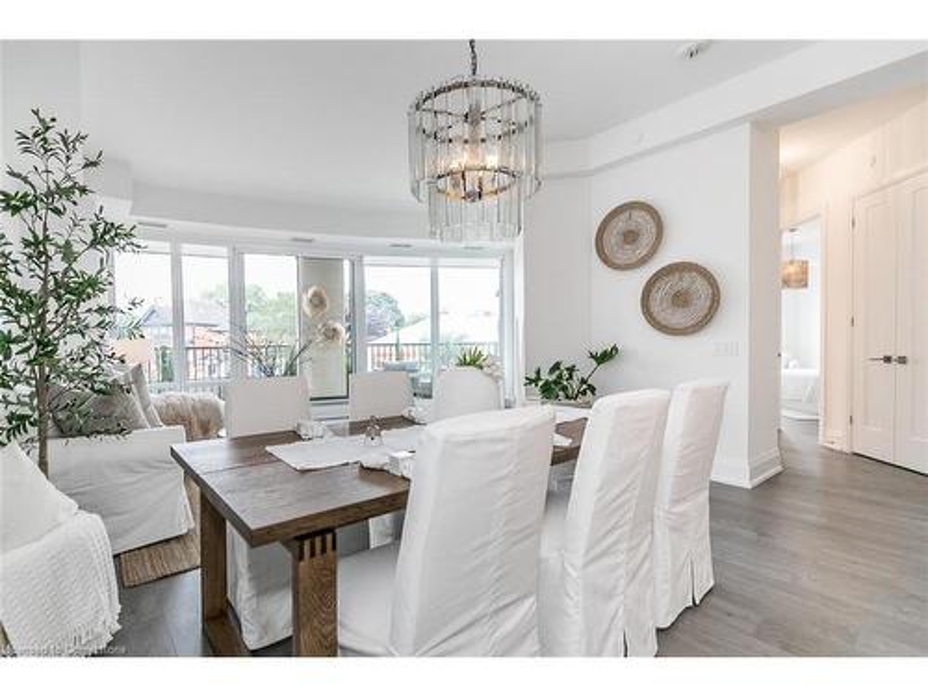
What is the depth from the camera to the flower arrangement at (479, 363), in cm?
243.0
